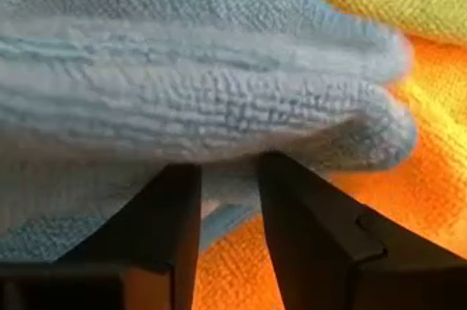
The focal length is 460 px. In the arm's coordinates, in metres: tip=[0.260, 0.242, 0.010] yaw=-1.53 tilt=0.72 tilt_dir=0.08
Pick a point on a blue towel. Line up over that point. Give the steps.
Blue towel: at (218, 155)
Where the gripper would land: (236, 166)
Error right in the image ≈ -0.004 m
Error up in the image ≈ 0.000 m
Image right, in the arm's axes = (cos(yaw), sin(yaw)) = (cos(-1.53), sin(-1.53)) = (0.041, -0.999)
Image up, in the arm's axes = (-sin(yaw), cos(yaw)) = (0.999, 0.041)
Move = error right · image right + error up · image up = -0.004 · (0.041, -0.999) + 0.000 · (0.999, 0.041) = (0.000, 0.004) m
Target = tip + move = (0.260, 0.242) + (0.000, 0.004) = (0.260, 0.246) m
Length of the move = √(0.000² + 0.004²) = 0.004 m
Lined up to begin with (within 0.02 m)? 0.004 < 0.02, so yes
